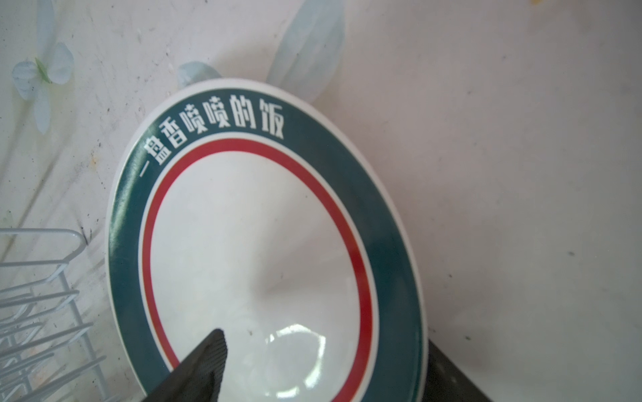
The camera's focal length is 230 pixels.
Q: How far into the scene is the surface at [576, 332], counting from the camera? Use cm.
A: Approximately 7.4 cm.
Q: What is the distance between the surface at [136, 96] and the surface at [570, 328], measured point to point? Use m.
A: Approximately 0.246 m.
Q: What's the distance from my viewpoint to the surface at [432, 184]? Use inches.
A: Approximately 3.4 in.
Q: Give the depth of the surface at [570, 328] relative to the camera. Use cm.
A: Approximately 7.5 cm.
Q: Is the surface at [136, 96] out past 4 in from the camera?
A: Yes.
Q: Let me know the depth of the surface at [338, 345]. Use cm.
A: Approximately 9.4 cm.
